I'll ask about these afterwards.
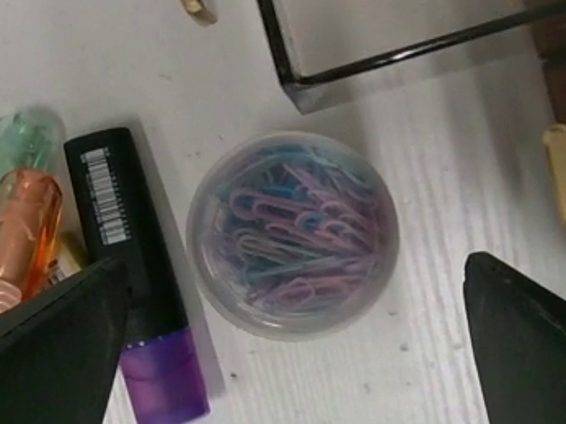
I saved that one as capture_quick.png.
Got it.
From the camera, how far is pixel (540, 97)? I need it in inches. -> 8.7 inches
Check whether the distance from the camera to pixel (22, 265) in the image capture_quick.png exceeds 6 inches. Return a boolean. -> true
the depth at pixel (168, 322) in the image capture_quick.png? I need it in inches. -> 8.8 inches
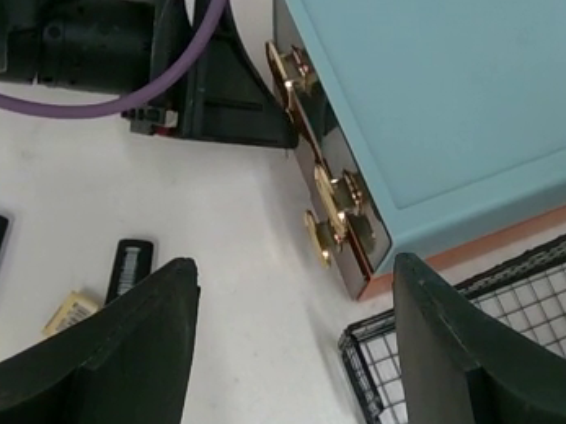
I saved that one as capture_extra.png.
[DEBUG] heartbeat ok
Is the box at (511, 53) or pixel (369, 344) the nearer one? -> the box at (511, 53)
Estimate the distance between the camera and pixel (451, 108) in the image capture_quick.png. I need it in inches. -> 8.8 inches
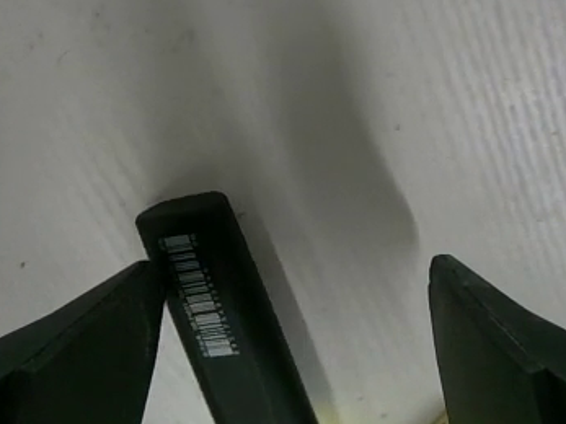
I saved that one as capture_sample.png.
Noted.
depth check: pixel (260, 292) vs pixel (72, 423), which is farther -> pixel (260, 292)
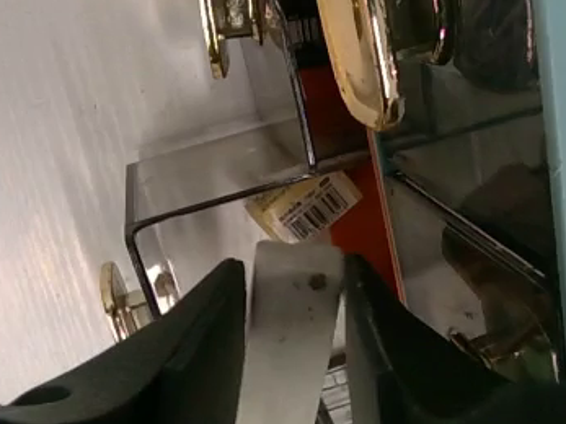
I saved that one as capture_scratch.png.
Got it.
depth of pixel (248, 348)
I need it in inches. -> 5.8 inches
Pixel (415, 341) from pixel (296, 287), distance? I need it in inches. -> 2.1 inches
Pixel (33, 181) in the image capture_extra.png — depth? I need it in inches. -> 18.0 inches
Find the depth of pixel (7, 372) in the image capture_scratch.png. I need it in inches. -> 8.9 inches
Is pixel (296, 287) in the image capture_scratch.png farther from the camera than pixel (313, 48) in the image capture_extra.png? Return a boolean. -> false
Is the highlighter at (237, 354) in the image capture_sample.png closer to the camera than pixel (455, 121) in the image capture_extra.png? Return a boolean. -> true
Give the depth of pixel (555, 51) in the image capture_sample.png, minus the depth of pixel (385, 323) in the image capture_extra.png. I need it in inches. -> -11.3 inches
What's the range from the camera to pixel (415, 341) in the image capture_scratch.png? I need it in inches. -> 3.7 inches
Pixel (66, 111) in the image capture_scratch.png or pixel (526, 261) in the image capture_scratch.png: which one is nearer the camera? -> pixel (526, 261) in the image capture_scratch.png
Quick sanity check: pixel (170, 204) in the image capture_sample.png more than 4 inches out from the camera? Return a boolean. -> true
